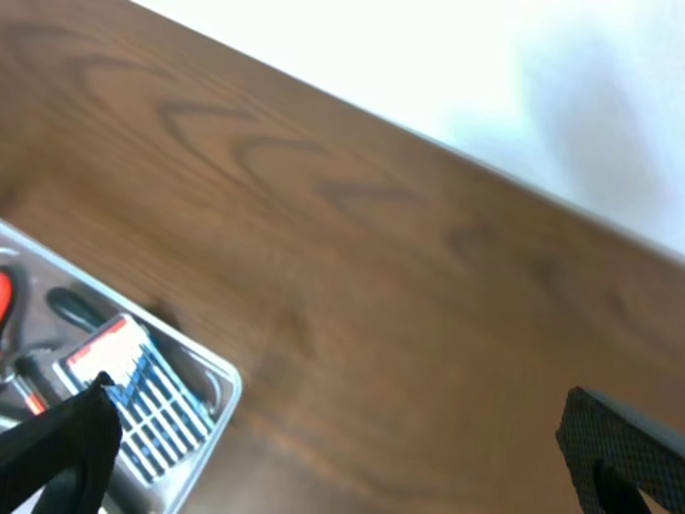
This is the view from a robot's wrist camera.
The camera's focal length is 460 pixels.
How far into the scene is the container at (219, 377), counting from the camera? -> Roughly 16.4 inches.
depth check: point (59, 213) beyond point (199, 460)? -> Yep.
Distance between the container at (219, 377) and point (199, 460) please -> Roughly 2.8 inches.
